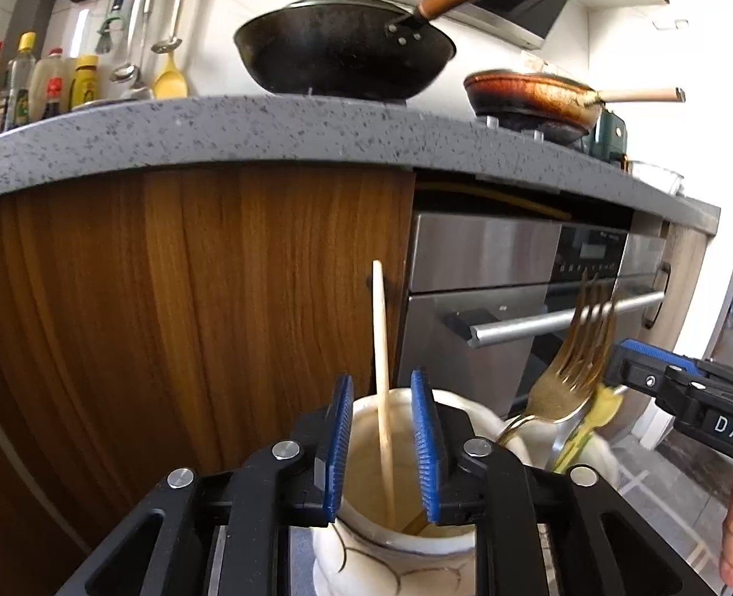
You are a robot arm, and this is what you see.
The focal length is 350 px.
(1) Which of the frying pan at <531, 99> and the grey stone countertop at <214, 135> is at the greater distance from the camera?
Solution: frying pan
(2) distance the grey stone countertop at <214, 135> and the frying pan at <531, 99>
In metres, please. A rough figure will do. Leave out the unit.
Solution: 0.59
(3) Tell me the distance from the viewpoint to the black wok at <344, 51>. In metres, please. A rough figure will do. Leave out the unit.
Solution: 0.36
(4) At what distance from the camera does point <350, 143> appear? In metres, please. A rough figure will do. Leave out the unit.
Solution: 0.22
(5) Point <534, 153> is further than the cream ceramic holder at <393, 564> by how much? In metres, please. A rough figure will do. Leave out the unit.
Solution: 0.18
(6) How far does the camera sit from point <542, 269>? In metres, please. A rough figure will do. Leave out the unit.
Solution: 0.38
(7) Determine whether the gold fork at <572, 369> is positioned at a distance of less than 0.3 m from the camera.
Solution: yes
